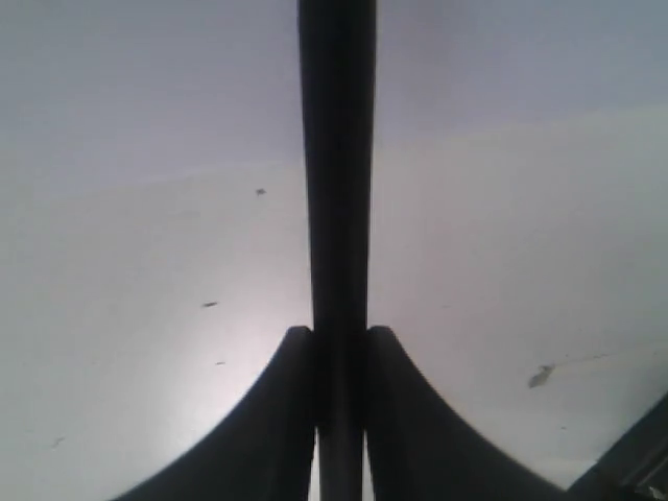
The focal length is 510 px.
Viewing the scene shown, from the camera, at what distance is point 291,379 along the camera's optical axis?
0.298ft

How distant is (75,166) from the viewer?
5.93 inches

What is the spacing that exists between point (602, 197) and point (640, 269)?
0.135 ft

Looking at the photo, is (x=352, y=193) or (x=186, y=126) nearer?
(x=352, y=193)

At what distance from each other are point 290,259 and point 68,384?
0.13 m

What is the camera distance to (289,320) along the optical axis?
20.1 centimetres

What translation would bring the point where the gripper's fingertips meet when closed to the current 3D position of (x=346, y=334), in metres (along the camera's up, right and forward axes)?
(0.010, 0.001, -0.017)

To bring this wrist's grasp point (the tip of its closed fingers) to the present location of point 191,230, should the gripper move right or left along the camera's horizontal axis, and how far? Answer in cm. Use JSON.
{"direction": "left", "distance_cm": 4.8}

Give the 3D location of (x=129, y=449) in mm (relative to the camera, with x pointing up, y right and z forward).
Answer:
(-120, -109, 281)

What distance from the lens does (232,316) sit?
20.0 centimetres

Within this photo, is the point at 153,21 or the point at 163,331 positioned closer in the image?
the point at 153,21

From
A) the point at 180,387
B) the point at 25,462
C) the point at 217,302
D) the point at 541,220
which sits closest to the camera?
the point at 541,220

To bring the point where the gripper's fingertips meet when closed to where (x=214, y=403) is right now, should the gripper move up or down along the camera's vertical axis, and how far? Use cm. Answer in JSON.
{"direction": "down", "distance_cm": 5.2}

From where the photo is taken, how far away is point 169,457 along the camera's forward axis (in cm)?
28.8

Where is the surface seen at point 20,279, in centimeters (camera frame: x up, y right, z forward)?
(-1.9, -11.1, 18.5)

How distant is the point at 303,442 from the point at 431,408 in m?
0.02

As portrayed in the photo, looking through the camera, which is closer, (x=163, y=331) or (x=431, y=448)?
(x=431, y=448)

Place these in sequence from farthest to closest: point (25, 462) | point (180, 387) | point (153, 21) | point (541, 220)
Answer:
point (25, 462) → point (180, 387) → point (541, 220) → point (153, 21)

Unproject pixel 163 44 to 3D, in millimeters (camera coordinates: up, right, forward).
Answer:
(44, -41, 125)

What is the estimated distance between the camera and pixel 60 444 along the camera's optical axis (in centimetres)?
27.7

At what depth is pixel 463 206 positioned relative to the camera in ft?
0.52

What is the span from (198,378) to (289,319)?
61 millimetres

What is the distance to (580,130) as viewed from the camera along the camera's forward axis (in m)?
0.14

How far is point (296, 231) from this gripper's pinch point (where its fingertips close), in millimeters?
58

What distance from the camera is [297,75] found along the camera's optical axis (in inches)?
5.10

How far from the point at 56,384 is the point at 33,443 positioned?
2.72 inches

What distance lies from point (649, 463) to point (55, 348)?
11.48 inches
